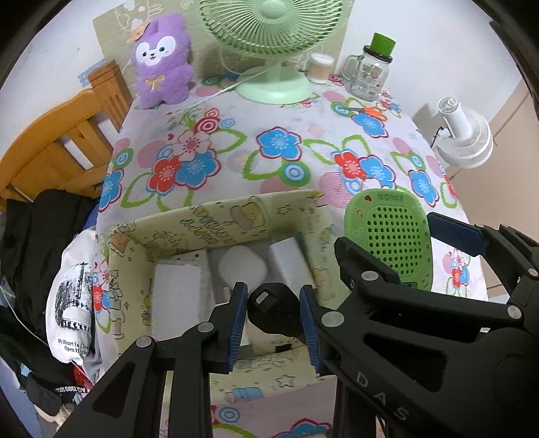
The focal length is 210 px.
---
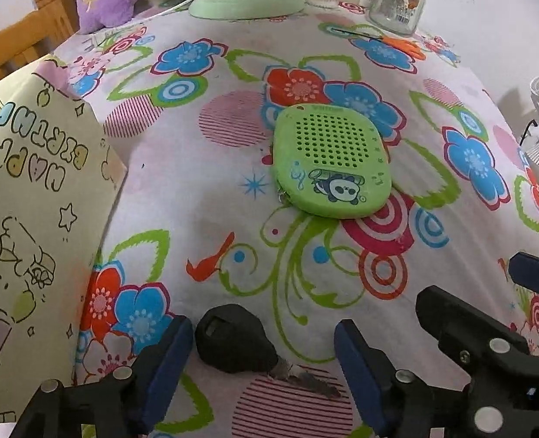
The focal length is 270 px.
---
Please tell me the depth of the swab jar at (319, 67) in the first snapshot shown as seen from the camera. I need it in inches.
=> Approximately 14.3 inches.
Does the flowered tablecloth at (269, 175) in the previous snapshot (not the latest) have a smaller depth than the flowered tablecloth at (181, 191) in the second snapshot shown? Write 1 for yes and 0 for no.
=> 0
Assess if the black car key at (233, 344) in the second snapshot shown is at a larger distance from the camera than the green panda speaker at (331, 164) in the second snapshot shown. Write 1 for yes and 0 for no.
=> 0
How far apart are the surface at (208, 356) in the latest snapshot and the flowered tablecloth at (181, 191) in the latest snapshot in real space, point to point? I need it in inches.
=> Approximately 3.7 inches.
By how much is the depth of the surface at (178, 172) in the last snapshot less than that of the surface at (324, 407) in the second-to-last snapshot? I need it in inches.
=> 1.2 inches.
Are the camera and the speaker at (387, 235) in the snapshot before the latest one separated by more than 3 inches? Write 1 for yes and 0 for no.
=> 1
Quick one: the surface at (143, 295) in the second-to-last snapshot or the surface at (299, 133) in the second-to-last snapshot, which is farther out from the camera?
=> The surface at (299, 133) in the second-to-last snapshot.
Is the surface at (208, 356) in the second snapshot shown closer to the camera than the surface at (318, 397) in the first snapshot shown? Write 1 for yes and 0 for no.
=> 1
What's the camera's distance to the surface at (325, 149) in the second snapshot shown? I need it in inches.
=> Approximately 6.3 inches.
